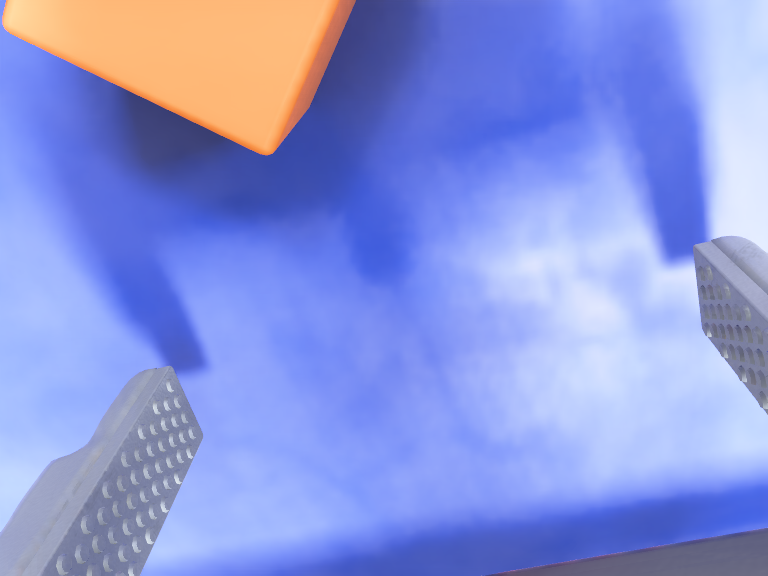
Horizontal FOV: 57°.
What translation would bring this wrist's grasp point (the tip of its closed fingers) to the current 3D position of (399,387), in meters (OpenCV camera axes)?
(-0.006, 0.012, 0.024)

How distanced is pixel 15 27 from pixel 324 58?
0.160 ft

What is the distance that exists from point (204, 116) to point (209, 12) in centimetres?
1.5

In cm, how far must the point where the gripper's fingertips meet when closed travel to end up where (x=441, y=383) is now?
2.6

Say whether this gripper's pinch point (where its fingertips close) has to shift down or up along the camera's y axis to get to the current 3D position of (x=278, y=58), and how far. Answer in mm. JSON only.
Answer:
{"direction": "up", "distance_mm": 47}

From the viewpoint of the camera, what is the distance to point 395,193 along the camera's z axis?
6.13 inches

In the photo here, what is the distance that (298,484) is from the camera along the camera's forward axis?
190 mm

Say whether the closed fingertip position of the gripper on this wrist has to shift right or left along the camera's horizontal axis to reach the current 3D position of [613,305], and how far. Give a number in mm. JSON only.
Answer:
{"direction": "right", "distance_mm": 44}

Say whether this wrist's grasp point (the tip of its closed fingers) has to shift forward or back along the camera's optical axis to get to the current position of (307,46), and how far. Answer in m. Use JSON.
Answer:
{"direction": "back", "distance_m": 0.046}

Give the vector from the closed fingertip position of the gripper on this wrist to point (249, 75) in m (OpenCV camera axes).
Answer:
(-0.030, -0.045, -0.044)

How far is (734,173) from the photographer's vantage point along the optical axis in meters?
0.150

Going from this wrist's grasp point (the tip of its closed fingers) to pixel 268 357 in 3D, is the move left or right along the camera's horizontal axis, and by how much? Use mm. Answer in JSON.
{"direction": "left", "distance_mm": 38}

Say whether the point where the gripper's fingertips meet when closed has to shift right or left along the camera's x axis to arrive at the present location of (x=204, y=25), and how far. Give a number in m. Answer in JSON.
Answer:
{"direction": "left", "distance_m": 0.036}

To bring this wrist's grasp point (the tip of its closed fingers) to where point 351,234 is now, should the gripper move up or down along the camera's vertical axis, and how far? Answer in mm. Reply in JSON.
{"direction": "up", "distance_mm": 25}

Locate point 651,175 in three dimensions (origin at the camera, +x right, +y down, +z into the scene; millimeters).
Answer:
(57, -24, 151)

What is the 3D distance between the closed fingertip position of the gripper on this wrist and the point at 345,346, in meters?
0.028

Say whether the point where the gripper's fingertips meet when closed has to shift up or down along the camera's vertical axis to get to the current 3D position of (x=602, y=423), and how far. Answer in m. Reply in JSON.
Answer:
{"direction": "down", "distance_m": 0.021}

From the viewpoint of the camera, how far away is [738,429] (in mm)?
177

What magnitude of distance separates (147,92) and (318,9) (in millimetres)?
30

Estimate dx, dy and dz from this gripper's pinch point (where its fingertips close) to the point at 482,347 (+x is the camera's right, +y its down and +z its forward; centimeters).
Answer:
(1.4, 0.2, 1.9)
